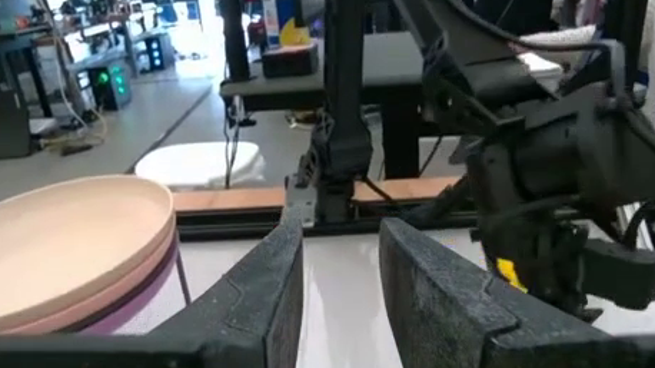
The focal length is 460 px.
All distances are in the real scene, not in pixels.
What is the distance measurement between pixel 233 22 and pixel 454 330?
0.978 m

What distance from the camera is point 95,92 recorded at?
13.659ft

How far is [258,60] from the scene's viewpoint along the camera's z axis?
1.065 metres

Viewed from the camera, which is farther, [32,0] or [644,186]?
[32,0]

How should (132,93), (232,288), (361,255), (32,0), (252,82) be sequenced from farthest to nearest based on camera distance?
1. (132,93)
2. (32,0)
3. (252,82)
4. (361,255)
5. (232,288)

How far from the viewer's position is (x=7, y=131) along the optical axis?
128.68 inches

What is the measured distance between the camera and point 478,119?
0.349 m

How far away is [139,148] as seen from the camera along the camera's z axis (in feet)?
10.640

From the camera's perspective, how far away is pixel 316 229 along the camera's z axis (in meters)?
0.665

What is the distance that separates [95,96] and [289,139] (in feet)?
7.228

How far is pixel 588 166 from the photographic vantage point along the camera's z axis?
29.1cm

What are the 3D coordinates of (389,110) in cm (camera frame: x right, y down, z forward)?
(12.0, -14.4, 91.5)

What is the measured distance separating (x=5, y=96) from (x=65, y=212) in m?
3.624

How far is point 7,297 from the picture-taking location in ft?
1.011

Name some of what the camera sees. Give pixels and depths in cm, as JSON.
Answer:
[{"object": "beige plate", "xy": [26, 255], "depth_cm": 34.1}]

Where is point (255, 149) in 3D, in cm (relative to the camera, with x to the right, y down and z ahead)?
(-23.9, -11.3, 150.6)

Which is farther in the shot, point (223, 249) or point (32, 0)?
point (32, 0)

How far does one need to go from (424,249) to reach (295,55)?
3.034 ft
